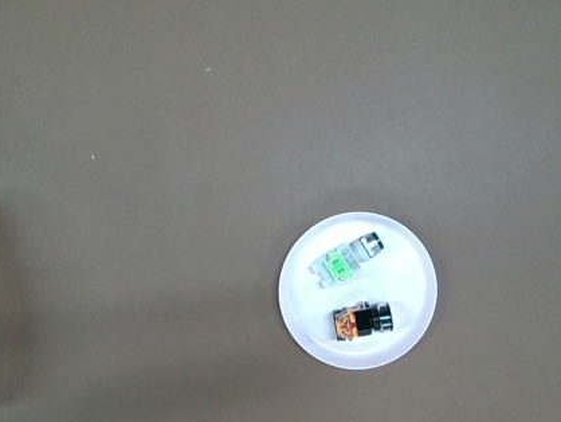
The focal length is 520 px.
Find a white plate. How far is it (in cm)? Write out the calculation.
Position in the image: (399, 278)
Edges: (279, 290), (436, 290)
Size in pixels = 436 − 279 = 157 px
Real size ≈ 18.3 cm
Distance from the camera = focal length × real size / size in pixels = 520 × 18.3 / 157 = 60.6 cm
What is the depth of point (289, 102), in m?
0.60
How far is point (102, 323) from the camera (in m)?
0.62
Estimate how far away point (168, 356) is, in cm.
62.8
